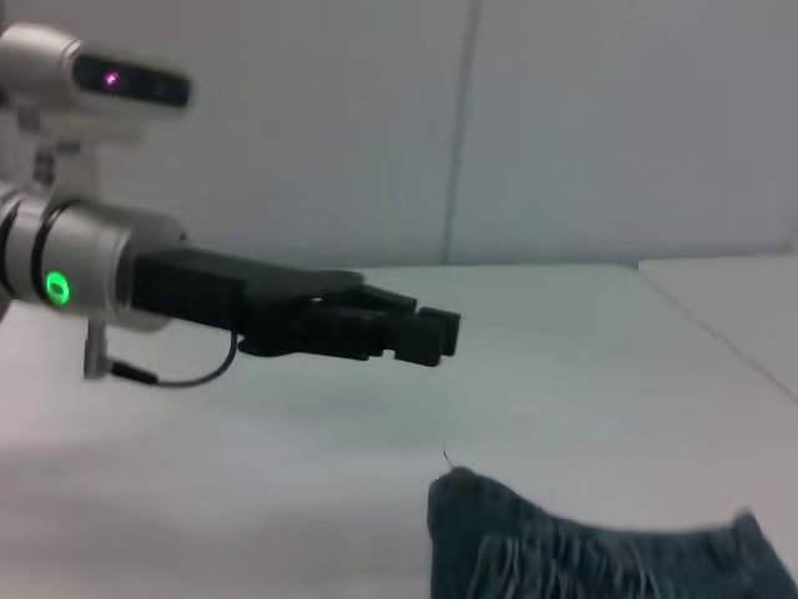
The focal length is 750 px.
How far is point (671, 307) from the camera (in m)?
0.67
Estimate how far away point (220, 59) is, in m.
0.64
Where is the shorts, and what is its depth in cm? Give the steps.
Position in the image: (599, 554)
Opposite edges: (429, 532), (762, 532)
Size in the image = 762 - 429 = 333 px
Real size ≈ 16.8 cm
Distance = focal length × real size / size in the image = 750 × 16.8 / 333 = 37.8 cm
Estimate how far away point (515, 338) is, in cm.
60.1
